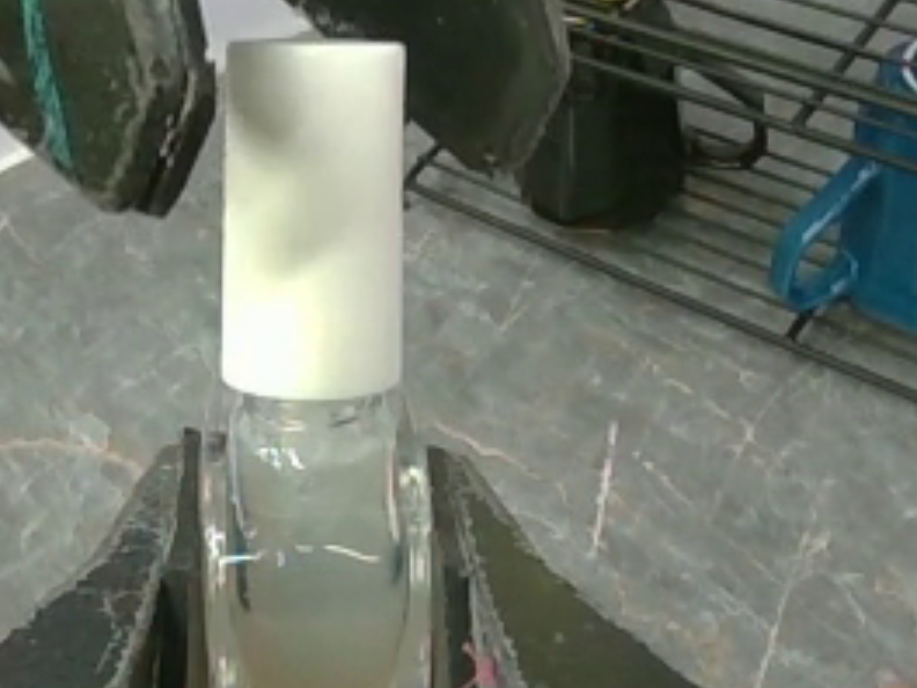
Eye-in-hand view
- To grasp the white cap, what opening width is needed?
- Approx. 1.5cm.
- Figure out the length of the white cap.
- Approx. 3.0cm.
